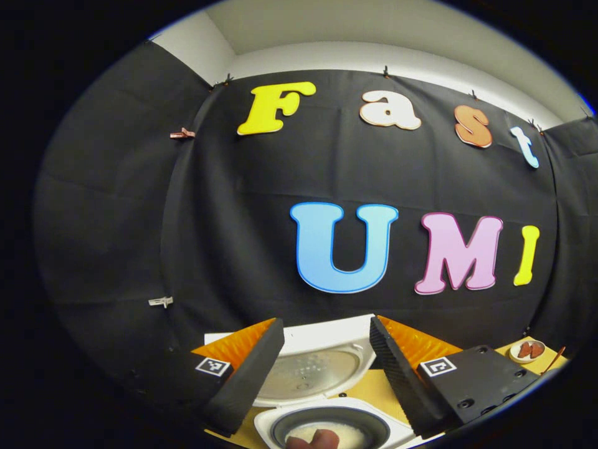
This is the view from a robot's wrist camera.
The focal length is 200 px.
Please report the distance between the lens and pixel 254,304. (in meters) 0.597 m
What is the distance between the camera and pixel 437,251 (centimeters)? 51.5 cm
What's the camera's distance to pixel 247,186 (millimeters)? 640 mm
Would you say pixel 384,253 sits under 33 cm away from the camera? no
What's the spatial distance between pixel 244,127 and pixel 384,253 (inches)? 27.8 in
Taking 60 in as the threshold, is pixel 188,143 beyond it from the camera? no
